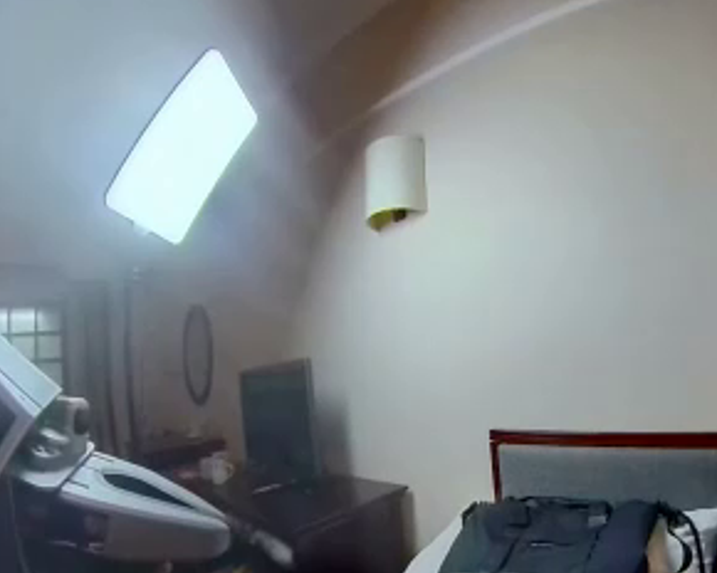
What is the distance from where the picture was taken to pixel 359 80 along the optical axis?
173.7 cm

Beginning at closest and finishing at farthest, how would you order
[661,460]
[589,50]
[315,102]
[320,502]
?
[661,460]
[589,50]
[320,502]
[315,102]

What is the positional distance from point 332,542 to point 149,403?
9.786ft

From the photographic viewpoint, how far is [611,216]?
78.4cm

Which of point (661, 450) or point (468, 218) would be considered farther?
point (468, 218)

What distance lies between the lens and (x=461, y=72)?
127.1 centimetres

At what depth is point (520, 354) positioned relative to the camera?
917 millimetres

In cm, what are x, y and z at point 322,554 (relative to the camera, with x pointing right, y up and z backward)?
(-16.0, -78.4, -97.7)

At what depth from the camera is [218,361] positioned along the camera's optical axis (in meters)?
2.774

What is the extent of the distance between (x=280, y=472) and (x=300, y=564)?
56.5 centimetres

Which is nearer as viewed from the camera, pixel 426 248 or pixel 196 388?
pixel 426 248

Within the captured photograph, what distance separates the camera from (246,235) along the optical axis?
2485 mm

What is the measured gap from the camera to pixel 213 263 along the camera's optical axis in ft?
9.588

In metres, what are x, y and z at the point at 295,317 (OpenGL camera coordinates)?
(-0.309, -0.145, -1.909)

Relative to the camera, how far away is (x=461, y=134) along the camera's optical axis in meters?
1.219

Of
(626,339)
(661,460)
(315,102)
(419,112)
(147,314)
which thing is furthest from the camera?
(147,314)

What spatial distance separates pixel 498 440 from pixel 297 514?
677mm

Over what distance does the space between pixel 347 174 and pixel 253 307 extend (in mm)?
1025

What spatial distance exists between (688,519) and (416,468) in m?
0.881

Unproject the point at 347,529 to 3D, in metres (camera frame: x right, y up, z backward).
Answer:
(-0.078, -0.741, -1.034)

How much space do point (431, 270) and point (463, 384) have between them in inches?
15.28

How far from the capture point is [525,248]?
37.84 inches
